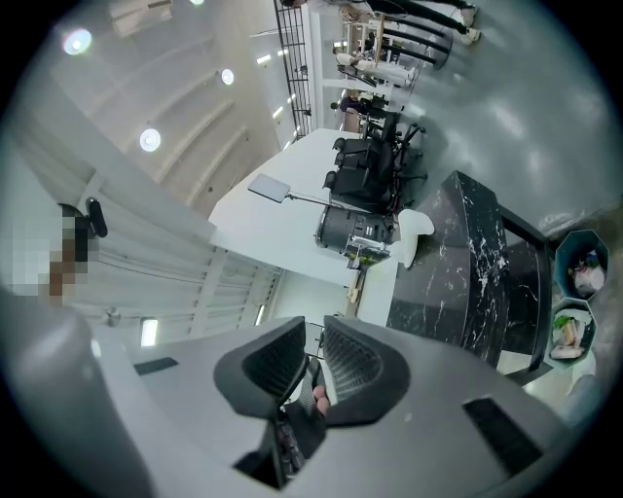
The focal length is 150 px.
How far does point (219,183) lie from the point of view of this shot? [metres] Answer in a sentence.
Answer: Seen from the camera, point (219,183) lies at a depth of 5.42 m.
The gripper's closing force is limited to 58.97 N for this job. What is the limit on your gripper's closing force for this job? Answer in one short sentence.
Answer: My gripper's closing force is limited to 58.97 N.
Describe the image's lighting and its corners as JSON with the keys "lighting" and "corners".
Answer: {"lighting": "bright indoor lighting", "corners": "dark"}
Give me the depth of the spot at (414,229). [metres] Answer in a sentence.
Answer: From the lens, the spot at (414,229) is about 0.34 m away.
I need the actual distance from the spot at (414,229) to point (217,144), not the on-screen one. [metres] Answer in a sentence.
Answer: The actual distance between the spot at (414,229) and point (217,144) is close to 7.43 m.
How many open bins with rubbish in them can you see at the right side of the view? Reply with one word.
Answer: Two
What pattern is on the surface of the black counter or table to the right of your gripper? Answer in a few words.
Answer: White marble-like veins
